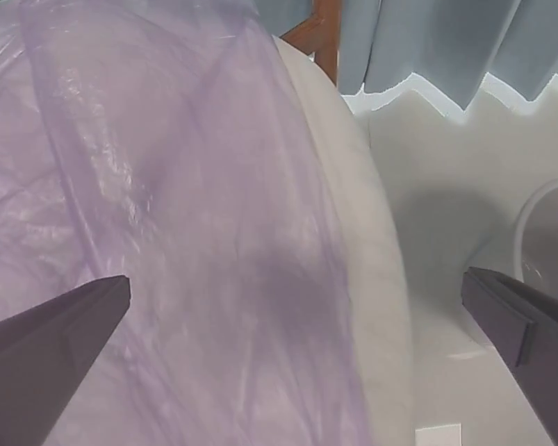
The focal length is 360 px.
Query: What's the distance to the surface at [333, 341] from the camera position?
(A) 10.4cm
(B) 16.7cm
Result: B
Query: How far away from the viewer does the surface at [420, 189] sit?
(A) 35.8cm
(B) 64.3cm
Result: B
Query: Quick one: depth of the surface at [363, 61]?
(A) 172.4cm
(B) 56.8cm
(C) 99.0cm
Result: B
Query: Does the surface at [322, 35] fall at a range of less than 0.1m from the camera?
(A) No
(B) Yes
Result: A
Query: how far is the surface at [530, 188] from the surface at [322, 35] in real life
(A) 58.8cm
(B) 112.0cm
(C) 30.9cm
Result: A
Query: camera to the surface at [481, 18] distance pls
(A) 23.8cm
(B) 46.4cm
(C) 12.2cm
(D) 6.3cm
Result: B
